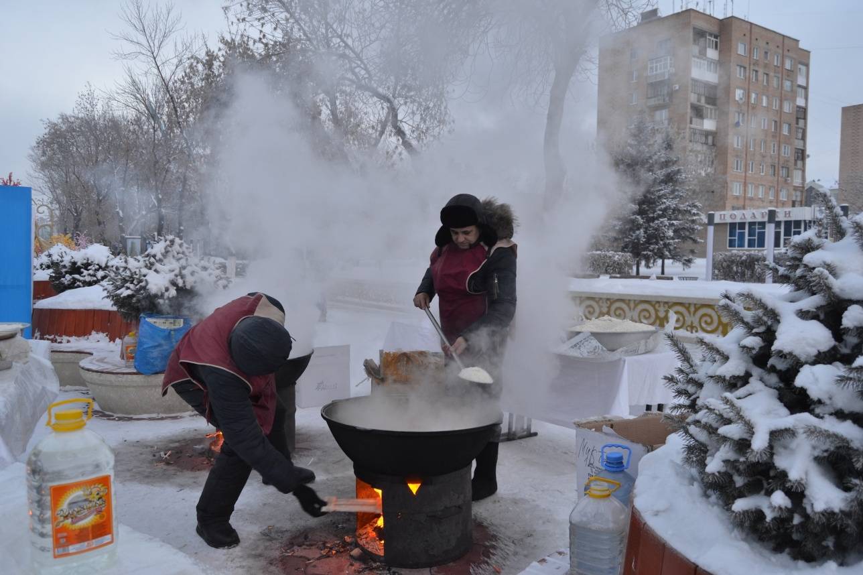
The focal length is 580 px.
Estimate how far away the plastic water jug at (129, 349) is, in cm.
572.3
